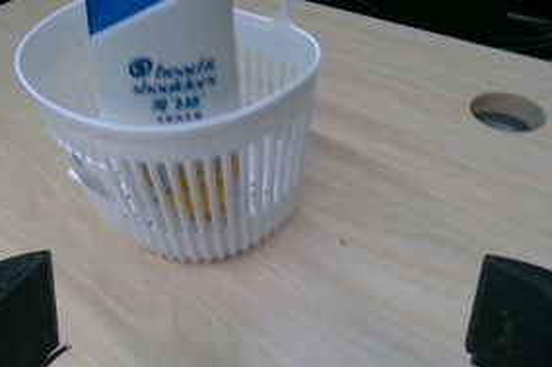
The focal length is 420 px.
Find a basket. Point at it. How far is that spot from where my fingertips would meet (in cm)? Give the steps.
Where the fingertips would meet: pixel (252, 257), depth: about 11.2 cm
Basket: pixel (197, 208), depth: about 20.5 cm
Ahead = object depth - fingertip depth = 20.5 - 11.2 = 9.3 cm
Right of the fingertips: about -1.9 cm
Down from the fingertips: about -1.8 cm
Distance = sqrt(ahead^2 + right^2 + down^2) = sqrt(9.3^2 + (-1.9)^2 + (-1.8)^2) = 9.7 cm
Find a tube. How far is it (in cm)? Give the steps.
Position in the image: (168, 59)
Edge pixels: (90, 63), (236, 63)
Span in the image = 236 - 90 = 146 px
True span: about 5.7 cm
Depth = focal length * true span / span in the image = 420 * 5.7 / 146 = 16.4 cm
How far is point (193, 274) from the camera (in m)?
0.245
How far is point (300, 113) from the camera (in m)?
0.193
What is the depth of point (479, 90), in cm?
32.5
